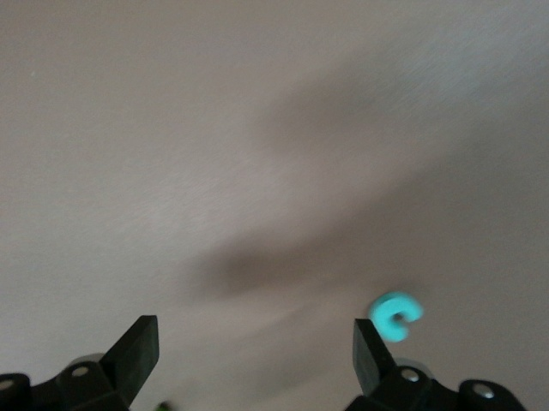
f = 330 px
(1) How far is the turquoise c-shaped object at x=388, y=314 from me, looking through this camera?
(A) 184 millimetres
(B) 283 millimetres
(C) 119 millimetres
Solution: A
